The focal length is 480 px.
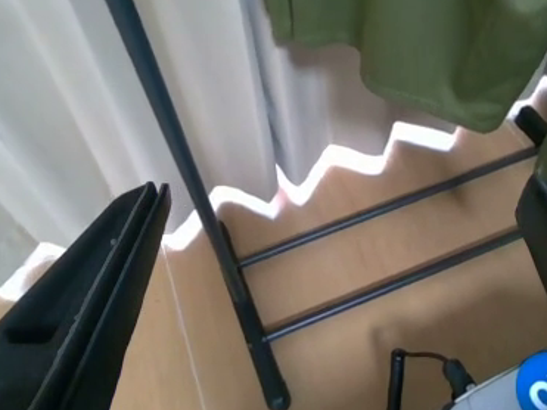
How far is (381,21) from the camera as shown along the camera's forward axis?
54.3 cm

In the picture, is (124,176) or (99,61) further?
(124,176)

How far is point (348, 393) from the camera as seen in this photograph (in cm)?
78.3

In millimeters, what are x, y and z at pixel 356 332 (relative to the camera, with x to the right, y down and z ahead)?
(145, 223, 835)

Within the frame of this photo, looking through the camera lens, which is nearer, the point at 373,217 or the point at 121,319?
the point at 121,319

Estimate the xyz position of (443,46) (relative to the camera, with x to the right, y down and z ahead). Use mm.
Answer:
(191, -179, 536)

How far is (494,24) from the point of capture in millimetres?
468

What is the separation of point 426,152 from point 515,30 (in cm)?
57.7

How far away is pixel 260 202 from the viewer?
3.300 ft

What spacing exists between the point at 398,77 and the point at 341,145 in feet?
1.45

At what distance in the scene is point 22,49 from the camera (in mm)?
663

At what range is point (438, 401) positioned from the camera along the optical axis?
75.2 centimetres

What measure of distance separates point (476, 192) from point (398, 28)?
530mm

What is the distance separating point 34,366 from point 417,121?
1009mm

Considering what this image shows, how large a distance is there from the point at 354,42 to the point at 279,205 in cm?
43.4

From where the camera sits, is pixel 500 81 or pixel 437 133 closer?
pixel 500 81

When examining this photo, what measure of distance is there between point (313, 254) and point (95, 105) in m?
0.46

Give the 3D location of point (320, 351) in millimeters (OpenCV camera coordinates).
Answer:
(81, 253, 826)

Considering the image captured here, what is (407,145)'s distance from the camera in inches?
41.02

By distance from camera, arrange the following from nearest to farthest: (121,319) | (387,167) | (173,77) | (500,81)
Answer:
(121,319)
(500,81)
(173,77)
(387,167)

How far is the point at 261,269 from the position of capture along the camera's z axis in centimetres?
92.8

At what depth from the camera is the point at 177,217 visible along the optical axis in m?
0.98

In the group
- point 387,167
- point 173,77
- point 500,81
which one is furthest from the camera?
point 387,167
